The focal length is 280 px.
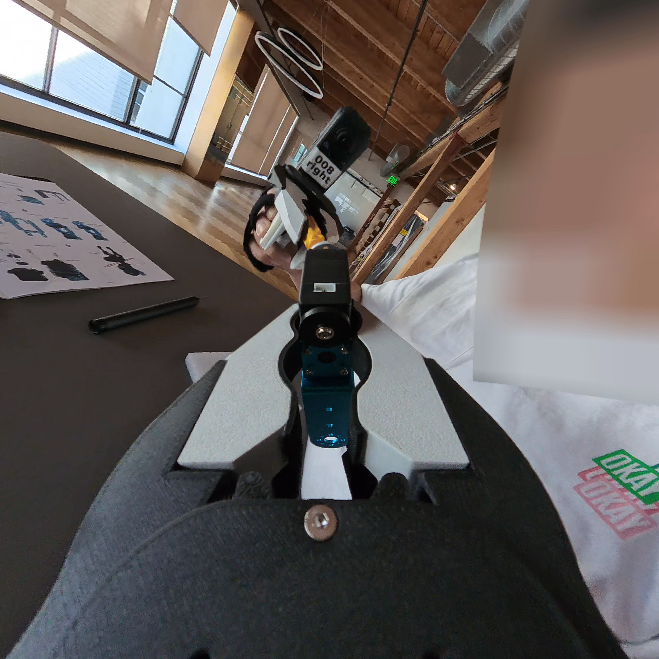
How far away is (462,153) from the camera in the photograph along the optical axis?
4431 millimetres

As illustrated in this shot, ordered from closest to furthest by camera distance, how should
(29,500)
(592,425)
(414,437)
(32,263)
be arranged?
(414,437), (29,500), (592,425), (32,263)

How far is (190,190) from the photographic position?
4826 millimetres

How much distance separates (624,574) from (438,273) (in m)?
0.329

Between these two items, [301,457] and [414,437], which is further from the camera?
[301,457]

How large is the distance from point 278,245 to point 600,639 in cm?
32.3

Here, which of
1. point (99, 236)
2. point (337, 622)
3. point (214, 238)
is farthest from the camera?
point (214, 238)

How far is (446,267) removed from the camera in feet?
1.311

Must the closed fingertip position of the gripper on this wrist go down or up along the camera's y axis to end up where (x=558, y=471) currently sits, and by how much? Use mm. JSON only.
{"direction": "down", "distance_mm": 115}

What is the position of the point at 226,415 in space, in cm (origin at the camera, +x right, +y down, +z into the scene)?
(-2.8, 2.3, 7.5)

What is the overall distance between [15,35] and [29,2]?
326mm

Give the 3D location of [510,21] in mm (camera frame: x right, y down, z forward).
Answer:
(1143, -1947, 1749)

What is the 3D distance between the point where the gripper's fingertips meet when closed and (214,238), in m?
4.073

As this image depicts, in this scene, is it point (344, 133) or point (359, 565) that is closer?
point (359, 565)

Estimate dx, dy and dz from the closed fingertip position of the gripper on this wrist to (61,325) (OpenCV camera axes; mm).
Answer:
(-278, 10, 136)

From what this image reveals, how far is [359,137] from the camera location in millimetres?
289

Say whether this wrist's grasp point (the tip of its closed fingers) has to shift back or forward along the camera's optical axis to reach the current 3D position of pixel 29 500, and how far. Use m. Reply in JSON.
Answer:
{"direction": "forward", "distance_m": 0.027}

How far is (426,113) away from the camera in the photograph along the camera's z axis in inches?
185.26

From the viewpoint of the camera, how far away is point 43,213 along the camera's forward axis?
0.412 m

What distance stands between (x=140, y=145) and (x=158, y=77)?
1.099m

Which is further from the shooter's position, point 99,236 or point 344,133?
point 99,236

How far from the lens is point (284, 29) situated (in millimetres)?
3120

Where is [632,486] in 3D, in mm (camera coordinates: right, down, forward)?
(190, 99, 174)

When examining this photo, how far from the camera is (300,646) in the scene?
0.038 metres

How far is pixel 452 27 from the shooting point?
2.656 meters

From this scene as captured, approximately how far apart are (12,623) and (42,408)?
0.136m

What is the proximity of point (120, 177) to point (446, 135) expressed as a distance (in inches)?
185.07
